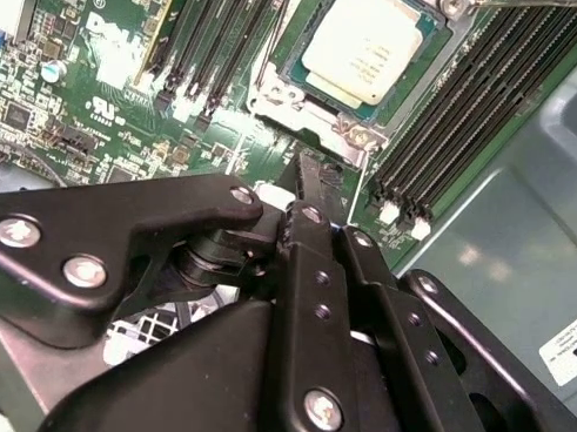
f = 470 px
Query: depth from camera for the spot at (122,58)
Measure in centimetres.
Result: Maybe 21cm.
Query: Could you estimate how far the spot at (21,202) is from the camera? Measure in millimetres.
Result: Estimated at 73mm.
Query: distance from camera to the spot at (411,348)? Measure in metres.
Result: Estimated at 0.09m.
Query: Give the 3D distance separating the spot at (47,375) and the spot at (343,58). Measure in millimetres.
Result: About 180mm, straight-line.
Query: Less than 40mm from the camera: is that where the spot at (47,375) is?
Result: No
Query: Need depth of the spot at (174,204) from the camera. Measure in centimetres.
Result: Roughly 10cm.
